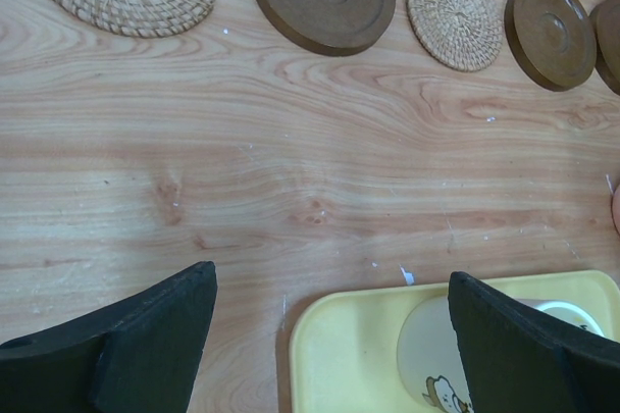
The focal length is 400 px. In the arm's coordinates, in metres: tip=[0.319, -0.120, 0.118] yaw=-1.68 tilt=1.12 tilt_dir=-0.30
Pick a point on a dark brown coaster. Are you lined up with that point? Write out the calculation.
Dark brown coaster: pixel (333, 16)
Where the gripper would land, going straight down: (268, 288)
Gap right in the picture ≈ 0.031 m
Gap up in the picture ≈ 0.192 m
Picture right, in the arm's axes = (cos(yaw), sin(yaw)) = (cos(-1.68), sin(-1.68)) = (-0.109, -0.994)
Picture up, in the arm's axes = (-sin(yaw), cos(yaw)) = (0.994, -0.109)
Move = gap right × picture right + gap up × picture up = 0.031 × (-0.109, -0.994) + 0.192 × (0.994, -0.109) = (0.187, -0.052) m
Goal = tip + move = (0.319, -0.120) + (0.187, -0.052) = (0.506, -0.172) m
Distance to move = √(0.187² + (-0.052)²) = 0.194 m
Lined up (within 0.02 m)? 0.194 ≥ 0.02, so no
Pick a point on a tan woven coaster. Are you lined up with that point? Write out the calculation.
Tan woven coaster: pixel (454, 14)
Where the gripper would land, going straight down: (268, 288)
Gap right in the picture ≈ 0.141 m
Gap up in the picture ≈ 0.234 m
Picture right, in the arm's axes = (cos(yaw), sin(yaw)) = (cos(-1.68), sin(-1.68)) = (-0.109, -0.994)
Picture up, in the arm's axes = (-sin(yaw), cos(yaw)) = (0.994, -0.109)
Move = gap right × picture right + gap up × picture up = 0.141 × (-0.109, -0.994) + 0.234 × (0.994, -0.109) = (0.217, -0.166) m
Goal = tip + move = (0.319, -0.120) + (0.217, -0.166) = (0.536, -0.286) m
Distance to move = √(0.217² + (-0.166)²) = 0.273 m
Lined up (within 0.02 m)? 0.273 ≥ 0.02, so no
